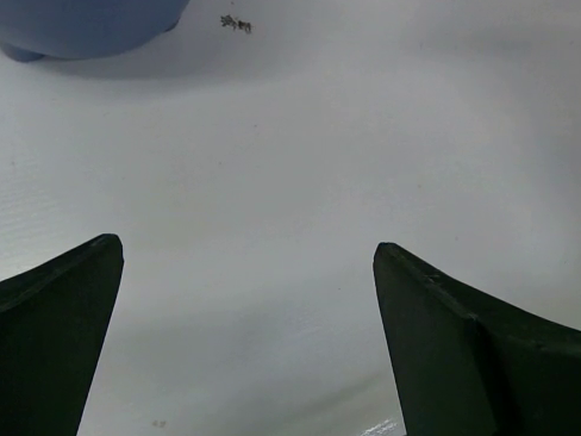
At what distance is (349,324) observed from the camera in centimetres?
39.6

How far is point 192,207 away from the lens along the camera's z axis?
36.7 cm

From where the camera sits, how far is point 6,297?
3.54 inches

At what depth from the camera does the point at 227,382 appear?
1.145 ft

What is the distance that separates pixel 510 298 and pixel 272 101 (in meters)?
0.298

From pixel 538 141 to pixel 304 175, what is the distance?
29.8 centimetres

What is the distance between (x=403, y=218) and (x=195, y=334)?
0.706 ft

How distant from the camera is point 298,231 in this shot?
397 millimetres

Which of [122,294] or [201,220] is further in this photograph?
[201,220]

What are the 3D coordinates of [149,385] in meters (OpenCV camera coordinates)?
(-0.099, 0.118, 0.328)

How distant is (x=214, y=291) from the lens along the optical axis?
360 mm

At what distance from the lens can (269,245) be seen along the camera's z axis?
385 mm

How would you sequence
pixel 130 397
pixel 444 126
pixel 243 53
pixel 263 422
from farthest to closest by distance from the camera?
pixel 444 126, pixel 243 53, pixel 263 422, pixel 130 397

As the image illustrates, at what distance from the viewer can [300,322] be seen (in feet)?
1.250

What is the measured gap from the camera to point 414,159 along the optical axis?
461mm

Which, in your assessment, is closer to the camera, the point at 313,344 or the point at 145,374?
the point at 145,374

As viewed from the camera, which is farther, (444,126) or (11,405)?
(444,126)

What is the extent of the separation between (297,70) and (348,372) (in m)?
0.269

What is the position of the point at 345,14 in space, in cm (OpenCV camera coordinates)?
(5.6, -20.7, 47.0)

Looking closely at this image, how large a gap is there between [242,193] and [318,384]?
6.43 inches

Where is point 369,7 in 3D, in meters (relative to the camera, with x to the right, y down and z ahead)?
(0.083, -0.220, 0.484)

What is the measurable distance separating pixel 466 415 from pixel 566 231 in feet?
1.669

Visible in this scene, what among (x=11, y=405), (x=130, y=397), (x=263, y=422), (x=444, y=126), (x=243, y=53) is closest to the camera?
(x=11, y=405)
